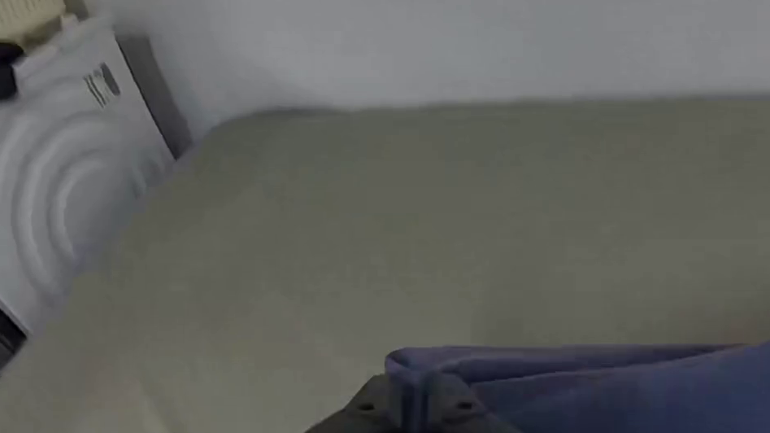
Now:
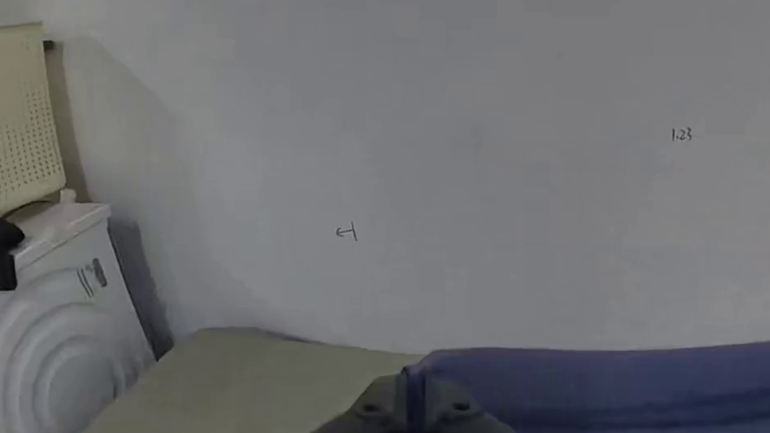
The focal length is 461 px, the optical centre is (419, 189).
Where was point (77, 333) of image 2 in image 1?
[90, 146]
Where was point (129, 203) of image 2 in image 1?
[135, 13]
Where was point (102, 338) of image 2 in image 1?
[117, 149]
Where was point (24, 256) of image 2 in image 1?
[25, 68]
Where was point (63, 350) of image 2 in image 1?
[76, 165]
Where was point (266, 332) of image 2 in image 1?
[294, 111]
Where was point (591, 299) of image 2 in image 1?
[646, 18]
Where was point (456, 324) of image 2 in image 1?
[502, 59]
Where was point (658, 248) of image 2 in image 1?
out of view
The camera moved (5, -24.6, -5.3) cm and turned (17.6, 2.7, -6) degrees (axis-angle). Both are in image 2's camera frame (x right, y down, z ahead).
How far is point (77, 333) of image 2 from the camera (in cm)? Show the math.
In image 1: (90, 146)
Lens distortion: too large to triangulate
Depth ≈ 82.6 cm
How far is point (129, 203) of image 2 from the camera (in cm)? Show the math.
In image 1: (135, 13)
Lens distortion: too large to triangulate
Depth ≈ 106.9 cm
